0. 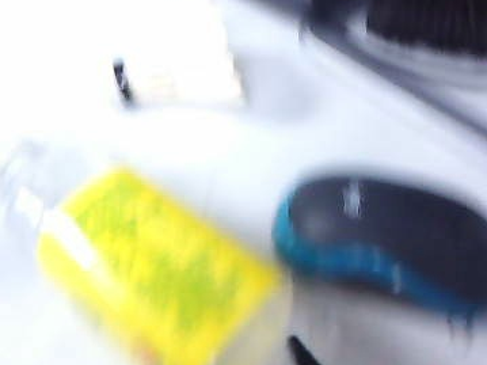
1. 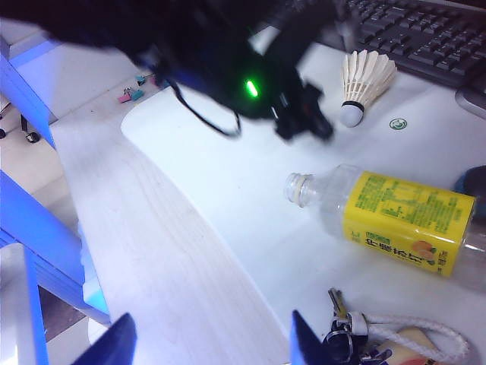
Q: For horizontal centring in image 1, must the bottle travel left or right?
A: Left.
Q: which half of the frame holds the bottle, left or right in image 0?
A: Left.
